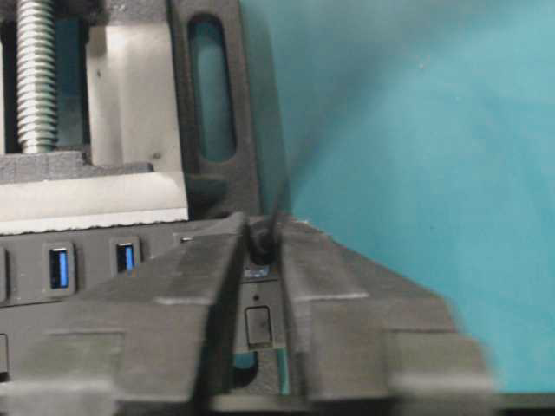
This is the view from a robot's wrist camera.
I'd like to know how much farther the spot at pixel column 487, row 342 is than the spot at pixel column 29, row 300 from where the camera is. No need to be exact.
~7 centimetres
what is distance of the spot at pixel column 497, row 299 to the camera
No need to be exact.
~26 centimetres
does the spot at pixel column 137, row 76 sit further than 10 centimetres away from the lens
Yes
In this image, which is closer: the spot at pixel column 94, row 85 or the spot at pixel column 536, row 206?
The spot at pixel column 94, row 85
The spot at pixel column 481, row 146 — depth? No need to be exact.
~27 centimetres
